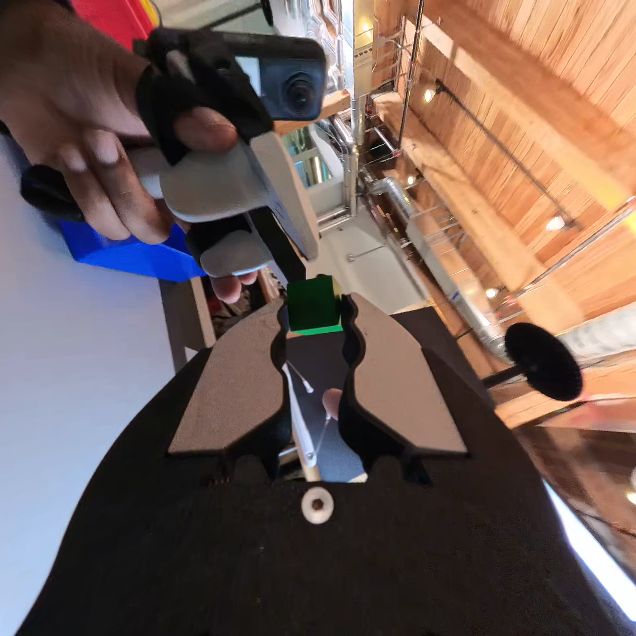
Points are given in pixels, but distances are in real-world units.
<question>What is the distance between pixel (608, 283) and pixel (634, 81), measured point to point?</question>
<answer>~1.47 meters</answer>
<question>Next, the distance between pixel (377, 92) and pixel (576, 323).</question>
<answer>~4.22 meters</answer>
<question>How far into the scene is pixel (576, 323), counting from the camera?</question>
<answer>~2.65 meters</answer>
